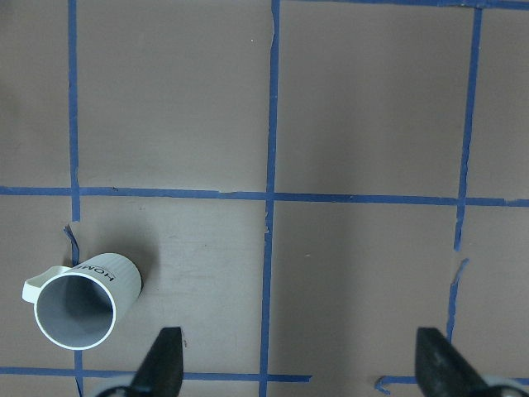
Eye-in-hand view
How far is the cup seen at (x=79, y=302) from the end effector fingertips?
39.0 centimeters.

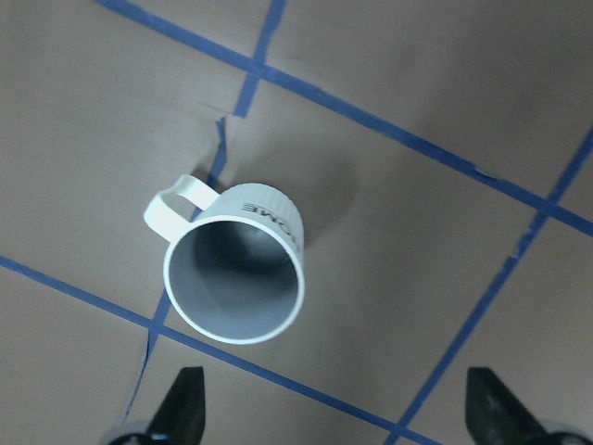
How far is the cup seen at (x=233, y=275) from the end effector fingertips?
19.0 centimeters.

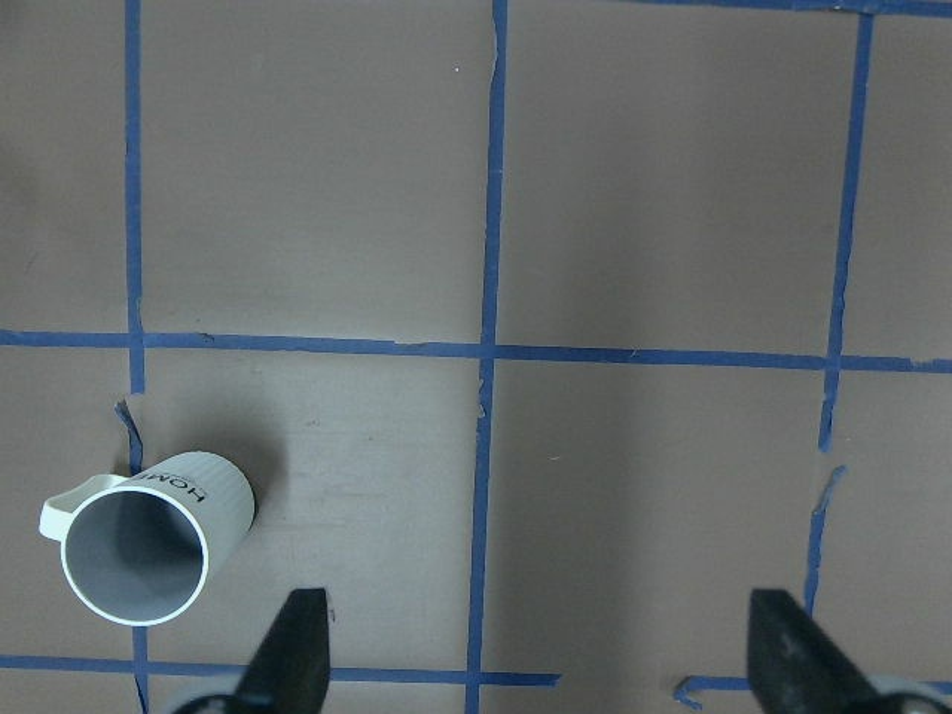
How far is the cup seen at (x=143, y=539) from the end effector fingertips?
38.9 centimeters.

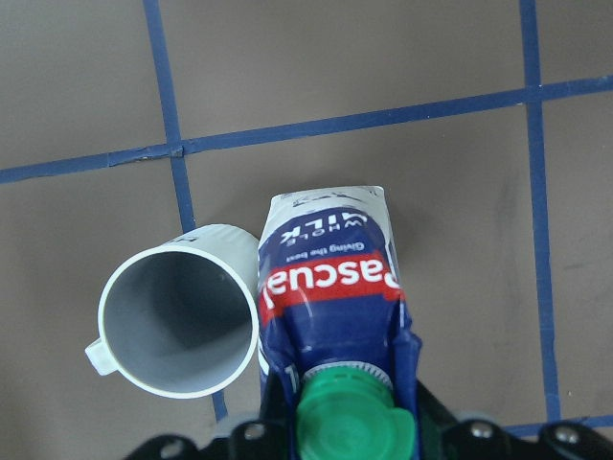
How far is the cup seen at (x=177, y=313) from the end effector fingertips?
18.0 centimeters.

